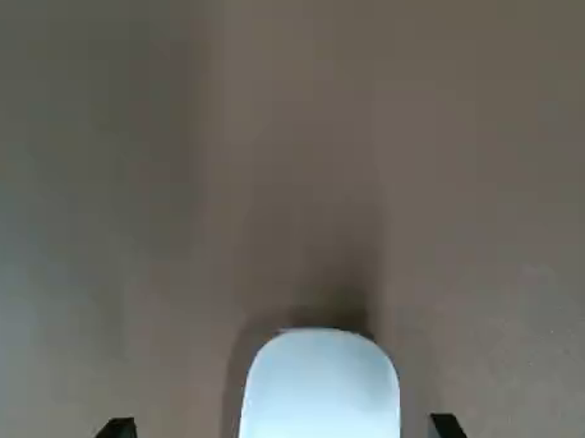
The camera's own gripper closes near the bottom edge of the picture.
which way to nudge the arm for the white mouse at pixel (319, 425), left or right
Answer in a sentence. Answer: Relative to my fingers, the white mouse at pixel (319, 425) is on my right.
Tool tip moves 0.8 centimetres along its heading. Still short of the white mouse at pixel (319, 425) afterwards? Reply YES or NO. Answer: YES
